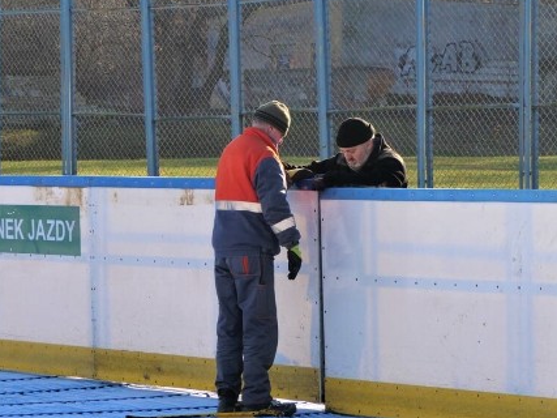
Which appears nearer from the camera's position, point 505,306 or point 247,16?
point 505,306

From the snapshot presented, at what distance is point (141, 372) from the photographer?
2200cm

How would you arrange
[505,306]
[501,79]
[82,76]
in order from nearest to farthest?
[505,306]
[501,79]
[82,76]

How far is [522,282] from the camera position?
1827 cm

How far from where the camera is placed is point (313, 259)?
66.1 ft

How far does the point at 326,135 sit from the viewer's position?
34.9 m

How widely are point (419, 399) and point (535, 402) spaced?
1209mm

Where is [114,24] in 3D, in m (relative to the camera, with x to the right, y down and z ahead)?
(-1.90, -2.13, 39.96)

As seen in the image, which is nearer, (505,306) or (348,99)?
(505,306)

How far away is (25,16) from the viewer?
41253mm

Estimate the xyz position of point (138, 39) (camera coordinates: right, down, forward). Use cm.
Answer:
(-160, -193, 3949)

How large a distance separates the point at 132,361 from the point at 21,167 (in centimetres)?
2146

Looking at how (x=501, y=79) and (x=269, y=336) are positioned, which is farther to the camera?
(x=501, y=79)

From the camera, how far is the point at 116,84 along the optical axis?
4005 cm

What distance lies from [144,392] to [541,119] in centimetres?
1219

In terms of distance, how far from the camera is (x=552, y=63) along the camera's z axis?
109 feet

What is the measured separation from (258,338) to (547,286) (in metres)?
2.08

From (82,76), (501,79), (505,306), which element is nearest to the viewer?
(505,306)

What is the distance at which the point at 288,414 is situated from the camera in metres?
19.8

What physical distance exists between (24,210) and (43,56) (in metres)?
18.5

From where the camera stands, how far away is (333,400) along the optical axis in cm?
2016

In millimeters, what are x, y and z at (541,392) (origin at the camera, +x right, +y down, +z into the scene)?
(1383, 962, 18111)

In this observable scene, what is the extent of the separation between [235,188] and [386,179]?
114cm
